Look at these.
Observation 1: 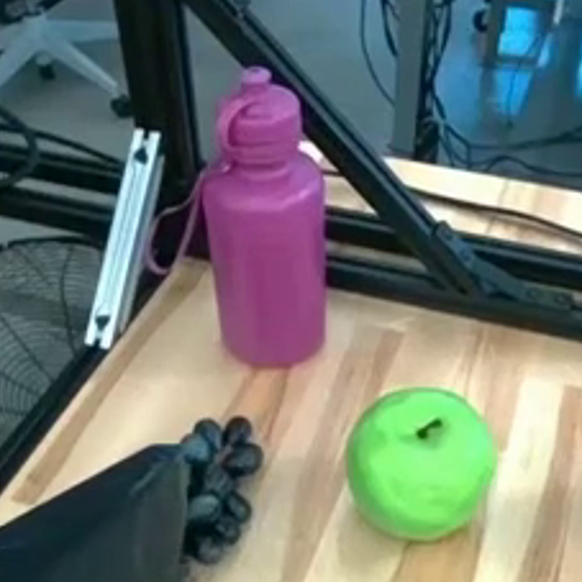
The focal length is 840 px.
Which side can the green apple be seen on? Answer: Right
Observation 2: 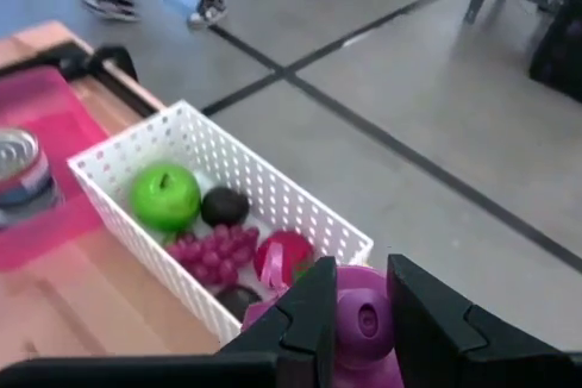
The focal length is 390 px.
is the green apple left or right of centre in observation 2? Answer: Left
